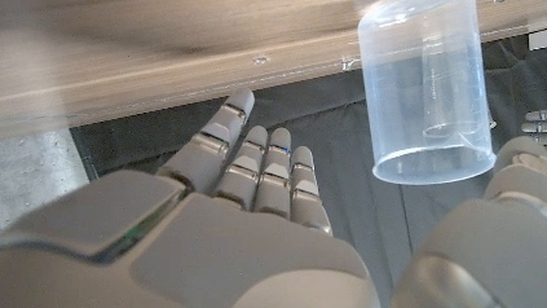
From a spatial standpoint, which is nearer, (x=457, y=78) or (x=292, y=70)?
(x=457, y=78)

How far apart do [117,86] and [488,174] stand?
3.203 ft

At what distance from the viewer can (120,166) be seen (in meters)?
0.778

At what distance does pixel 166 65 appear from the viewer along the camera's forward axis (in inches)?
8.57

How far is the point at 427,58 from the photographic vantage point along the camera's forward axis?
0.143m

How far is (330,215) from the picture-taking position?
0.813 meters

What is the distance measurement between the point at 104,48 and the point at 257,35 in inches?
3.12

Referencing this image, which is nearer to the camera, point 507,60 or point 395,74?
point 395,74

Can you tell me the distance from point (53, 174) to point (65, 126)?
0.548 ft

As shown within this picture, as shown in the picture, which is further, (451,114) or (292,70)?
(292,70)

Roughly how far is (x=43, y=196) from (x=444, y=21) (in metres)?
0.819

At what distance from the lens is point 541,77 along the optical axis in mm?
780

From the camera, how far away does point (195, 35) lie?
154 millimetres

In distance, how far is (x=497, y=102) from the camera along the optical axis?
78.7 centimetres

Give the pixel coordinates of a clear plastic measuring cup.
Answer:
(428, 80)

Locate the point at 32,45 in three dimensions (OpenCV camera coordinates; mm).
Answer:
(-95, -40, 128)

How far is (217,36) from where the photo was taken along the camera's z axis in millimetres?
164

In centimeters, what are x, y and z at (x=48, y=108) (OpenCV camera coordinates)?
(-22.1, -4.3, 31.8)
